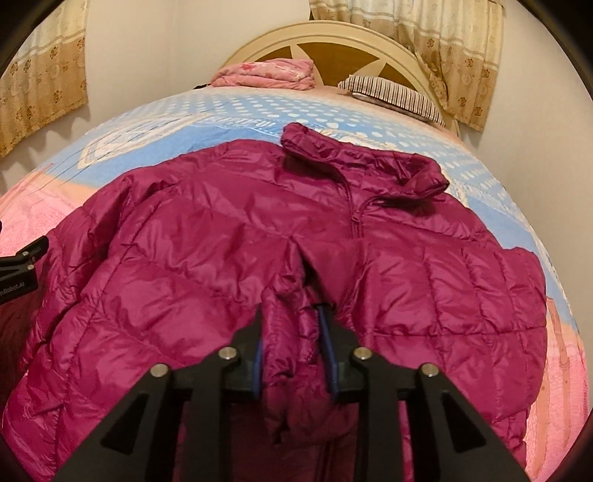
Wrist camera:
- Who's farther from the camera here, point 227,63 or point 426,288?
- Point 227,63.
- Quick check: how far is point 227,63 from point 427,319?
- About 1.963 m.
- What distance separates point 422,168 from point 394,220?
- About 0.098 m.
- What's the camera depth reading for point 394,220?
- About 0.205 m.
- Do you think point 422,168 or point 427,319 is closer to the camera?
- Point 427,319.
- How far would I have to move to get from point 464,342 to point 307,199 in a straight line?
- About 0.176 m.
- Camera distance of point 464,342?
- About 0.110 m.
